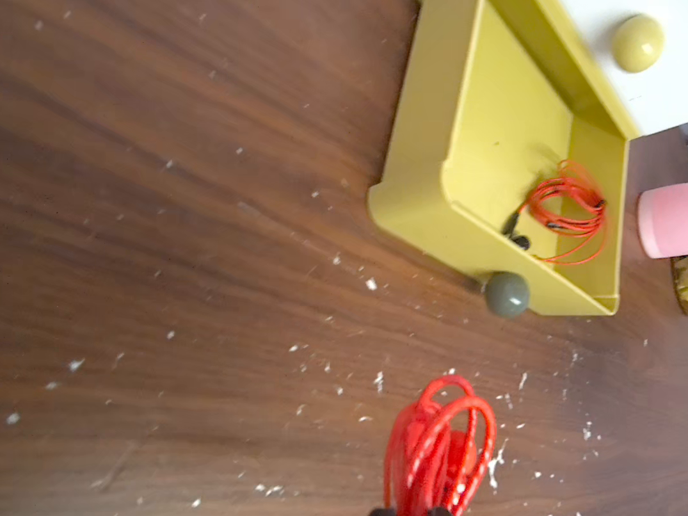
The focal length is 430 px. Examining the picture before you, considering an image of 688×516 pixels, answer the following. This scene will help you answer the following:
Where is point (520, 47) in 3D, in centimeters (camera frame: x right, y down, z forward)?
(14.3, -15.8, 33.1)

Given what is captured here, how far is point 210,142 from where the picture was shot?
20.0 centimetres

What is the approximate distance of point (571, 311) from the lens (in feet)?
1.00

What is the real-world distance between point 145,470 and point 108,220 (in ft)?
0.28

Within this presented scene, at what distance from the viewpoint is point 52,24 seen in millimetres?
175

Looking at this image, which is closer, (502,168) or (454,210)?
(454,210)

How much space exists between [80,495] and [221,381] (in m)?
0.05

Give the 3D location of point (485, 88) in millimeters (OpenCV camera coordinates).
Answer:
(104, -115, 302)

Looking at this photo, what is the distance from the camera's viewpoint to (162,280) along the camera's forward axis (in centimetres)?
18.1

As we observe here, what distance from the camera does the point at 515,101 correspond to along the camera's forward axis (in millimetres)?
327

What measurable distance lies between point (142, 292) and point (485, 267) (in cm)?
18.6

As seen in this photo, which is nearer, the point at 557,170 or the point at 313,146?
the point at 313,146

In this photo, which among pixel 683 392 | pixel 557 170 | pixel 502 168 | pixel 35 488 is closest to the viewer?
pixel 35 488

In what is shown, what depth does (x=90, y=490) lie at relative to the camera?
0.529ft

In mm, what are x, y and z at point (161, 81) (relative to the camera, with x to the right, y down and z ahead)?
(-70, -66, 193)

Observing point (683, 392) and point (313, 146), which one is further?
point (683, 392)

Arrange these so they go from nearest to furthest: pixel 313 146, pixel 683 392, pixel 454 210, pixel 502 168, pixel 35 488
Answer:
pixel 35 488 → pixel 454 210 → pixel 313 146 → pixel 502 168 → pixel 683 392

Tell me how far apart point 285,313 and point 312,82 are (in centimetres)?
11.4

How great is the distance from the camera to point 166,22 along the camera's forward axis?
19.7cm

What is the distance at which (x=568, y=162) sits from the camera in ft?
1.18

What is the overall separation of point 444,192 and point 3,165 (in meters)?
0.16

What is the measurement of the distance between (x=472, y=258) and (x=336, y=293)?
88mm

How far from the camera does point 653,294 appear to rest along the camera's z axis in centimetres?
49.8
